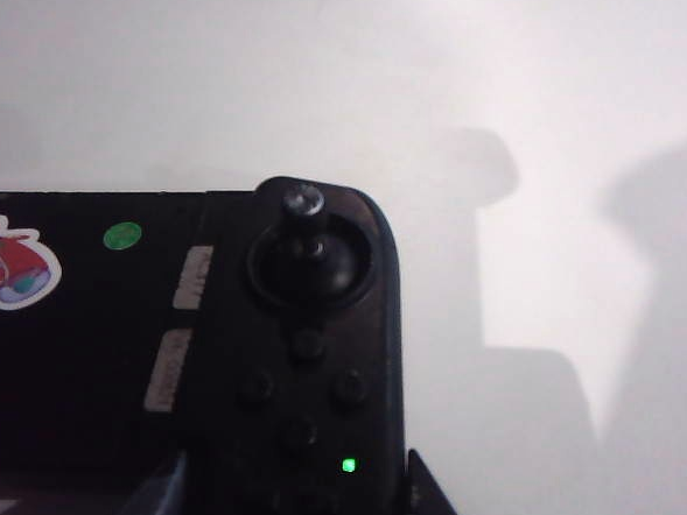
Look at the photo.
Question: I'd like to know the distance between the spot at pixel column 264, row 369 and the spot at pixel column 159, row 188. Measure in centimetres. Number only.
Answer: 10.9

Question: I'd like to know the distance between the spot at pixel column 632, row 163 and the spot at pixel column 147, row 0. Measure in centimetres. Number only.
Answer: 22.6

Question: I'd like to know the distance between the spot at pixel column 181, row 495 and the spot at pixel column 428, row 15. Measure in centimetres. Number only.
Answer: 21.8

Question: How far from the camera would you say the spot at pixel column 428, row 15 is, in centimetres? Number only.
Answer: 23.7

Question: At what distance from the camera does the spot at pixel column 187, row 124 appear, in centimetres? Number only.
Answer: 20.6

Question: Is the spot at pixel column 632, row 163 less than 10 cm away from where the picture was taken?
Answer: no

